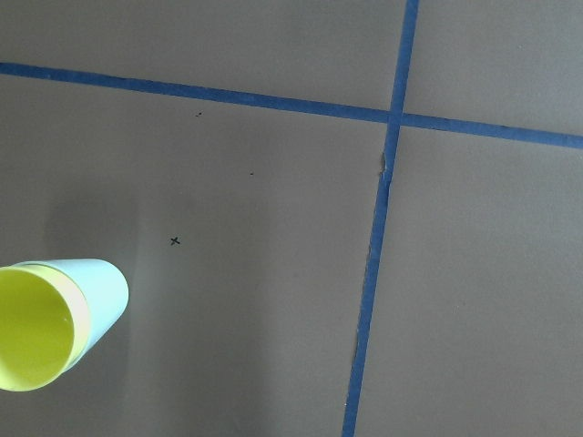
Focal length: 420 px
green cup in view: yes
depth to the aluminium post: not found
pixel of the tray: not found
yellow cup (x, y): (32, 334)
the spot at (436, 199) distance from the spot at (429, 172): 2 centimetres
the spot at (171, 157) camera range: 35 centimetres
